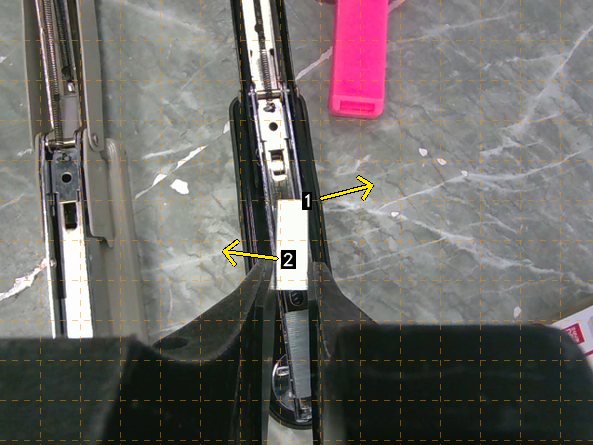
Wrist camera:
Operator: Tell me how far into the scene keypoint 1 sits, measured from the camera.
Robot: 199 millimeters
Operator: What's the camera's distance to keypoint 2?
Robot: 193 millimeters
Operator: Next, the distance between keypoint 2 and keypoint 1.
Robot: 79 millimeters
